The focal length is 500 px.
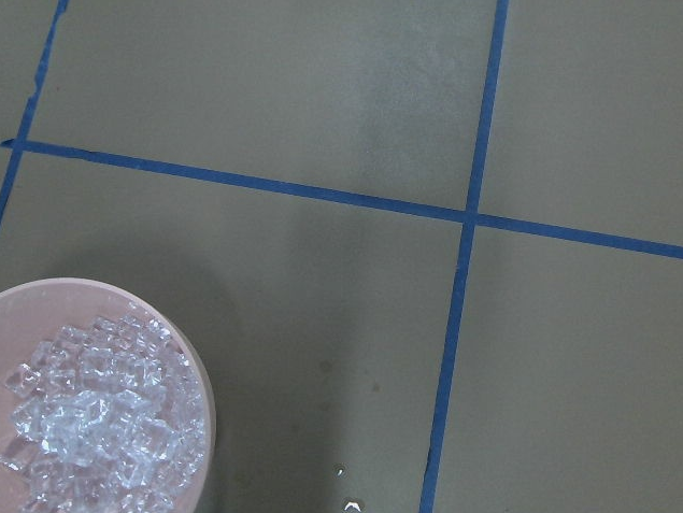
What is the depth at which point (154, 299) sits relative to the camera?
16.33 inches

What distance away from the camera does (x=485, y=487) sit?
0.379m

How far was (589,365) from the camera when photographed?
39.0cm

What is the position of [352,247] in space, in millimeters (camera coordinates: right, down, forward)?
(9, -7, 414)

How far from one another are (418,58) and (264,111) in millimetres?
145

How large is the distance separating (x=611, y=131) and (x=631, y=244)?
0.098m

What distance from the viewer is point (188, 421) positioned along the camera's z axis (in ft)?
1.184

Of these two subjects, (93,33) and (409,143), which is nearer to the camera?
(409,143)

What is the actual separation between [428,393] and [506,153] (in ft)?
0.688

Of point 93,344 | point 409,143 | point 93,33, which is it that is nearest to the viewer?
point 93,344

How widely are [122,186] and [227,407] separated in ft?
0.689

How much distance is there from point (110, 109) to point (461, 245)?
33.2cm

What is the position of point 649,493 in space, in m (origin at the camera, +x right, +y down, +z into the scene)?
(0.232, 0.178, 0.373)

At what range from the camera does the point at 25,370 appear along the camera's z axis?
1.237 ft

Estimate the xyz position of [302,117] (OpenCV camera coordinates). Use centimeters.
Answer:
(-3.4, -12.2, 43.5)

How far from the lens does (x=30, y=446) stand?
14.32 inches

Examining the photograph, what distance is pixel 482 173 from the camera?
0.419 m

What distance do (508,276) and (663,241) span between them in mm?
129

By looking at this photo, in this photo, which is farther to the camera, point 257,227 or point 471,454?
point 257,227

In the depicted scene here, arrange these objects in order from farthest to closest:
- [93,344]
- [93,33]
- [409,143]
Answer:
1. [93,33]
2. [409,143]
3. [93,344]

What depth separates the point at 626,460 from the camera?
1.238 feet

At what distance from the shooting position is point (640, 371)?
0.387m

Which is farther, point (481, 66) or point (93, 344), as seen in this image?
point (481, 66)
